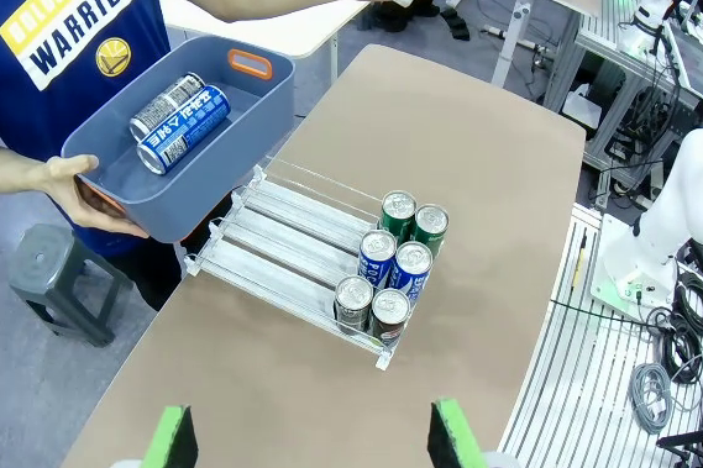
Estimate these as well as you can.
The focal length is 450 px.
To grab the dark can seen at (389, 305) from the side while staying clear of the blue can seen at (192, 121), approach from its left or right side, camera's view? right
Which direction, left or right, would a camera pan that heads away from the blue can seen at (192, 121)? right
